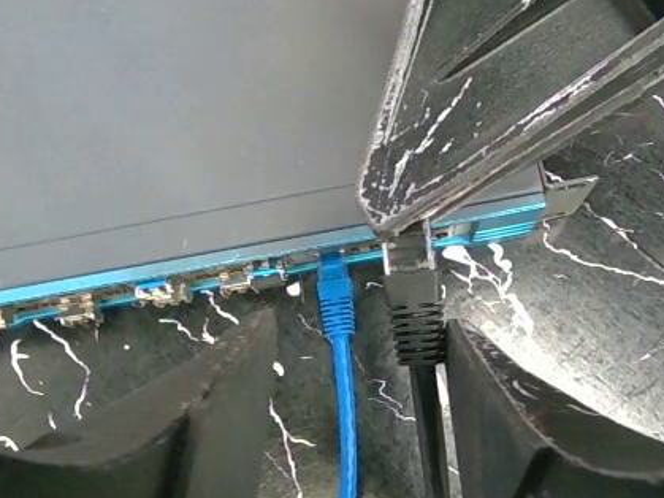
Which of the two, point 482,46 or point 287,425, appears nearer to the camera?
point 482,46

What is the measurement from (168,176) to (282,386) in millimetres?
95

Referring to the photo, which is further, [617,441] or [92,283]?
[92,283]

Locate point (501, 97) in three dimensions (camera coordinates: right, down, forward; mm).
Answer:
(36, -32, 130)

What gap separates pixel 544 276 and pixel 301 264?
10.1 centimetres

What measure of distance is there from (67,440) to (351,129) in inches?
7.03

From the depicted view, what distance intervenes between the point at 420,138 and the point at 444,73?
0.01m

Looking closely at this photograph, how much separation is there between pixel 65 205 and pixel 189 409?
0.18 m

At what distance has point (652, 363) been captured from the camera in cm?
23.8

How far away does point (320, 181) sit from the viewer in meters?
0.23

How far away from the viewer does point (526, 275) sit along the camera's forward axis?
254 millimetres

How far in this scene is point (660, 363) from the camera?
0.779 feet

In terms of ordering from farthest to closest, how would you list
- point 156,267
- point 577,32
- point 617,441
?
point 156,267 > point 577,32 > point 617,441

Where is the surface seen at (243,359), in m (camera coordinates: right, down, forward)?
(-0.016, 0.020, 0.111)

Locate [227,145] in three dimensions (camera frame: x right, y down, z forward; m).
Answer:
(-0.040, -0.040, 0.241)

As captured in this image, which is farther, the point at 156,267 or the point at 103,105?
the point at 103,105

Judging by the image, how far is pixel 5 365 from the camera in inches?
10.84

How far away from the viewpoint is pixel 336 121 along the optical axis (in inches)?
9.34

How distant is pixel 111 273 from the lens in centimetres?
23.3

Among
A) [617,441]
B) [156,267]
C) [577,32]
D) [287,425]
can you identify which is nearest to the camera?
[617,441]

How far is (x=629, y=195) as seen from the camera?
25.7cm

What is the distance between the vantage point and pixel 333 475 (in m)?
0.24

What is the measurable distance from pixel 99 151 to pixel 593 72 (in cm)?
19.3
